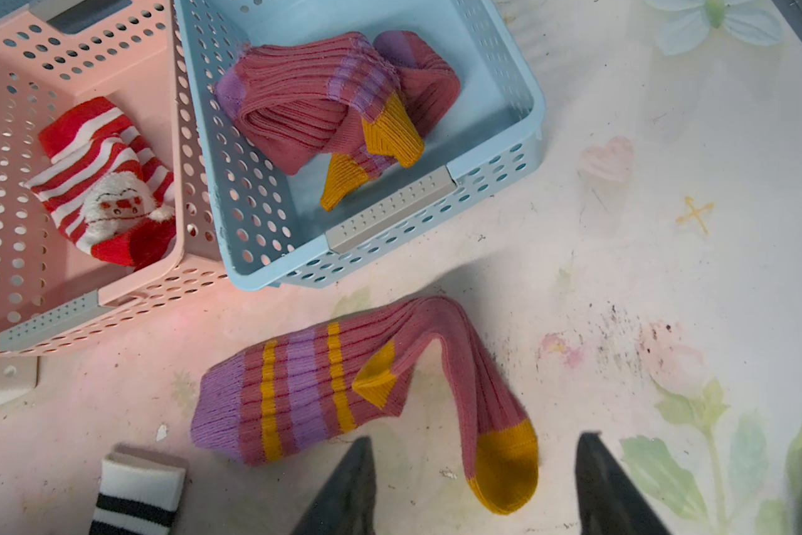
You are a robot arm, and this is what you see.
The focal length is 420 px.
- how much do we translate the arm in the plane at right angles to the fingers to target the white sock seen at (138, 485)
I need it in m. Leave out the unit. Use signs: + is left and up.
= 0.243, -0.224
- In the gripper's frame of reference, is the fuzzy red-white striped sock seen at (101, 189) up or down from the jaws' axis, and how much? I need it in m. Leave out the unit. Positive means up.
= -0.047
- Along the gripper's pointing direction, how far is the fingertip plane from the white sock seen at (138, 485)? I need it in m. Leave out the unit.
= 0.131
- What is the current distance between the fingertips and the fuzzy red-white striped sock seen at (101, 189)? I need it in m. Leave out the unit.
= 0.374
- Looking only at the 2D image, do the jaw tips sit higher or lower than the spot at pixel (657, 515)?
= higher
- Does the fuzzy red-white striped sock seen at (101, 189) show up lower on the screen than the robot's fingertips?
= no
